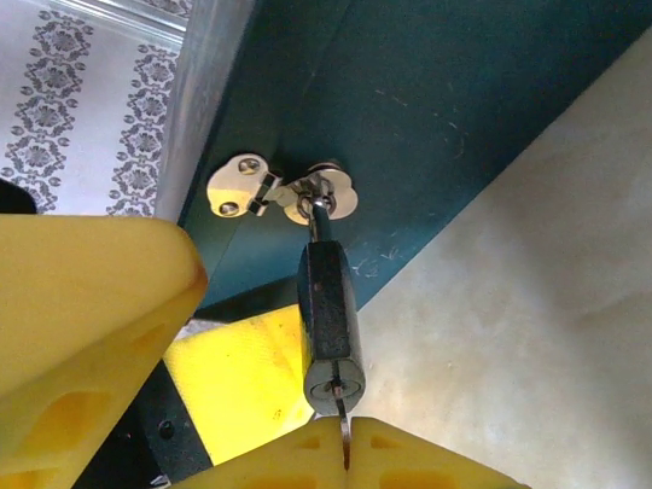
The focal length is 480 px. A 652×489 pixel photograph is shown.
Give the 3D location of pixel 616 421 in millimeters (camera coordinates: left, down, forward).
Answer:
(-55, 33, 86)

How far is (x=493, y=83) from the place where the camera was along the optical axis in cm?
9.7

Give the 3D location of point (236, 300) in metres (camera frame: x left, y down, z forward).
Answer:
(0.029, 0.018, 0.156)

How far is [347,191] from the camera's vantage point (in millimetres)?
114

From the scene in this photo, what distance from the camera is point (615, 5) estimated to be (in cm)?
8.8

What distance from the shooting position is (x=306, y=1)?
0.244ft

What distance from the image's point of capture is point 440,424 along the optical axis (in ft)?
0.42

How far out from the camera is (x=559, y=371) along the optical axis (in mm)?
99

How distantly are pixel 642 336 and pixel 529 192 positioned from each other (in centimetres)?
4.4

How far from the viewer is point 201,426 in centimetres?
14.2

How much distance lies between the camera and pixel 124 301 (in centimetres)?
6.5

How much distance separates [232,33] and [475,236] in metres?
0.08

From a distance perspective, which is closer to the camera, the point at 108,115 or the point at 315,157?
the point at 315,157

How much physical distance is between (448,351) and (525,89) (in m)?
0.07

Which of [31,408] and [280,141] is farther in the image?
[280,141]

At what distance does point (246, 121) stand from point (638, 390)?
0.09 metres

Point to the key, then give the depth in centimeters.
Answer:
(344, 442), 7.7 centimeters

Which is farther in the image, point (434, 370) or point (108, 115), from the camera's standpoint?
point (108, 115)

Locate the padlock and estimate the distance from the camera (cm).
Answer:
(332,331), 8.5 cm
